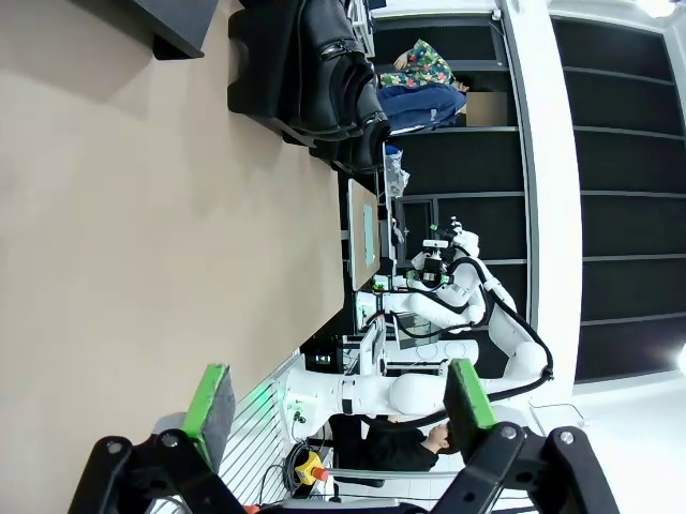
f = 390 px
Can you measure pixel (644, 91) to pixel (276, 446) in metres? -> ~5.87 metres
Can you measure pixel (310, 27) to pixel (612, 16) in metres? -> ~5.82 metres
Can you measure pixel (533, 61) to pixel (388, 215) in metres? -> ~2.85 metres
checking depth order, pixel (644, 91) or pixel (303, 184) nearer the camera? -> pixel (303, 184)
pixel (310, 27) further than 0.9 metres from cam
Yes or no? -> no
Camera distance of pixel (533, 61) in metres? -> ~4.13 metres
